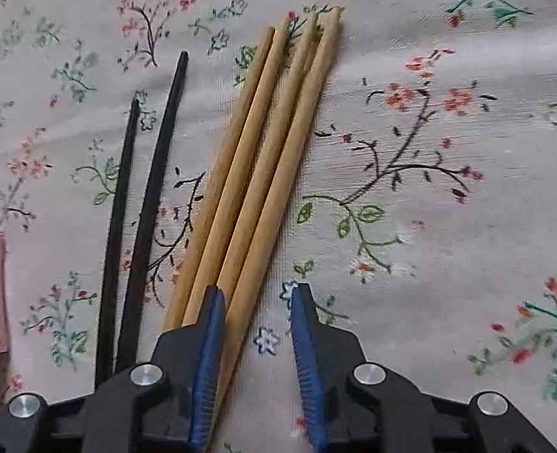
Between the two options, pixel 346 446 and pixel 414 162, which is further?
pixel 414 162

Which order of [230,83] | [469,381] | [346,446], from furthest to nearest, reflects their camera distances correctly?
[230,83] → [469,381] → [346,446]

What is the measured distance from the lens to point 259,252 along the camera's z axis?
13.2cm

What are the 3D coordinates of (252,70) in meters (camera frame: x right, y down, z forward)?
(-0.010, -0.061, 0.148)

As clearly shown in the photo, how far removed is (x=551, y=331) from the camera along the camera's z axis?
0.10 m

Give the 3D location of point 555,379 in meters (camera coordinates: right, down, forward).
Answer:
(0.086, 0.048, 0.096)

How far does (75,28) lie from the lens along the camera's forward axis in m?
0.20

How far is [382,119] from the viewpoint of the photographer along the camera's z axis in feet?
0.43

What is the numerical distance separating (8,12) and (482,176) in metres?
0.34

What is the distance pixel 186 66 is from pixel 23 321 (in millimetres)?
152

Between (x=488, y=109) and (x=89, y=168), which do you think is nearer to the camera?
(x=488, y=109)

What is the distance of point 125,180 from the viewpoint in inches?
6.39

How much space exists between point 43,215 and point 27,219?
0.01 m

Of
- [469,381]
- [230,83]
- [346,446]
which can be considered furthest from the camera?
[230,83]

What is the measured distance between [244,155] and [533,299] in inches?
4.27

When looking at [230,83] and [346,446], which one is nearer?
[346,446]

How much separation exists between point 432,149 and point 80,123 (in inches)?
6.39

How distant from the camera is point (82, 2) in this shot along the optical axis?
199mm

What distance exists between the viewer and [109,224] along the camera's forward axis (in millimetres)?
160

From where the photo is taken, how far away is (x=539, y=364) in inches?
3.90

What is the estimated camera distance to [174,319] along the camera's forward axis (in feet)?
0.46

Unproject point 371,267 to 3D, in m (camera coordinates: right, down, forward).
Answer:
(0.029, 0.013, 0.124)

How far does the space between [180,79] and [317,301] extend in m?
0.11
